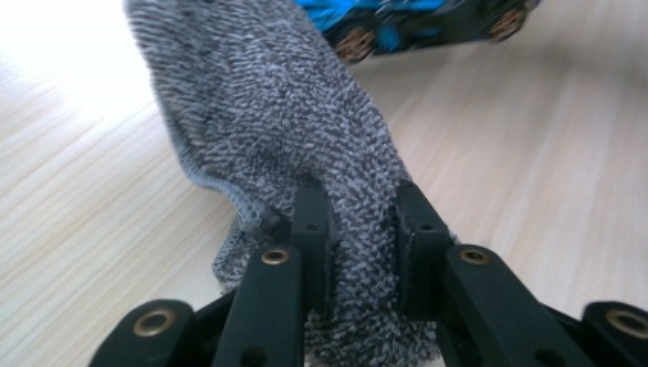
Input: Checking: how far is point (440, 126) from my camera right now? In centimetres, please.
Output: 21.0 cm
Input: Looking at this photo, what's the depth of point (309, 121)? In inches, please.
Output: 3.9 in
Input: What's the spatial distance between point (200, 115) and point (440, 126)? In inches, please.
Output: 6.1 in
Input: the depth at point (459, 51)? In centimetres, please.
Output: 25.0 cm
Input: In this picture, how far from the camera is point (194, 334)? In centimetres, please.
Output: 5.9 cm
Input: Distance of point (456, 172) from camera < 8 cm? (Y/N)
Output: N
